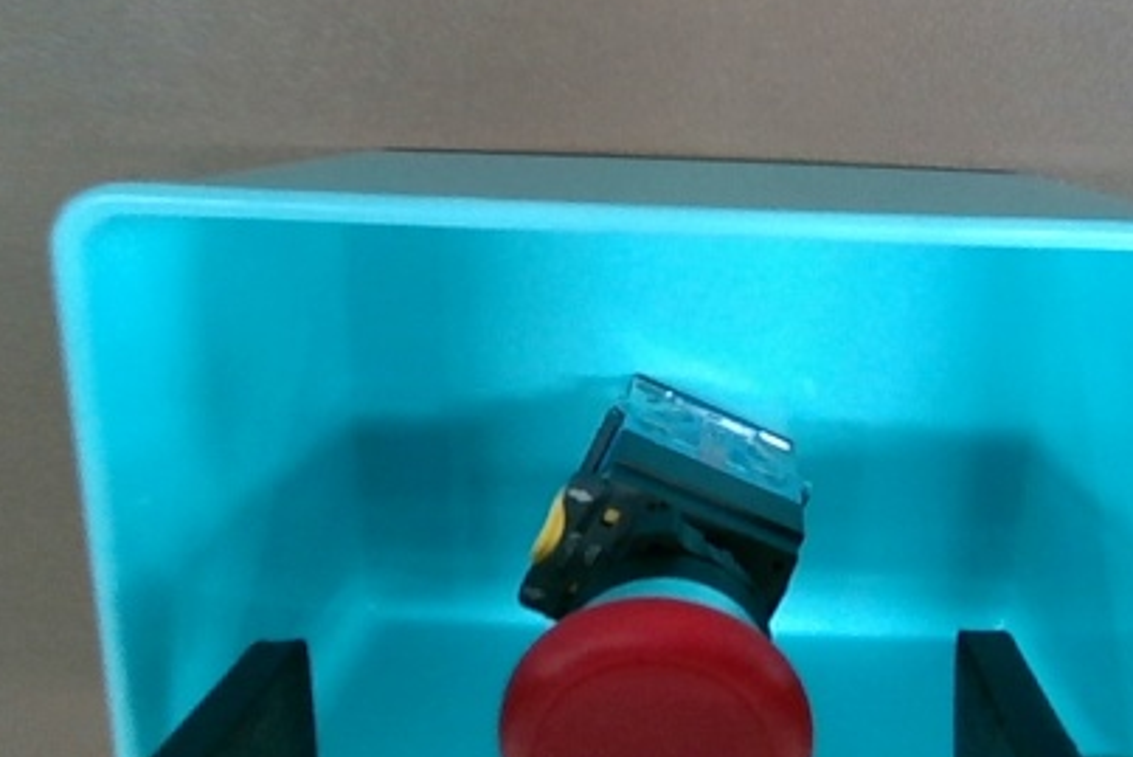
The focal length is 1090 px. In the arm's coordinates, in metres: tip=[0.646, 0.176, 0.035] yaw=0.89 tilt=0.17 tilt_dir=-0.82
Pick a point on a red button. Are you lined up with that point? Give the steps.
Red button: at (656, 744)
Going straight down, the gripper lands at: (640, 660)
Gap right in the image ≈ 0.005 m
Gap up in the image ≈ 0.013 m, ignoring height (the point only appears below the landing spot because of the viewpoint)
Image right, in the arm's axes = (cos(yaw), sin(yaw)) = (cos(0.89), sin(0.89)) = (0.629, 0.777)
Image up, in the arm's axes = (-sin(yaw), cos(yaw)) = (-0.777, 0.629)
Move = gap right · image right + gap up · image up = 0.005 · (0.629, 0.777) + 0.013 · (-0.777, 0.629) = (-0.007, 0.012) m
Goal = tip + move = (0.646, 0.176) + (-0.007, 0.012) = (0.639, 0.188) m
Length of the move = √((-0.007)² + 0.012²) = 0.014 m
Lined up (within 0.02 m)? 0.014 < 0.02, so yes
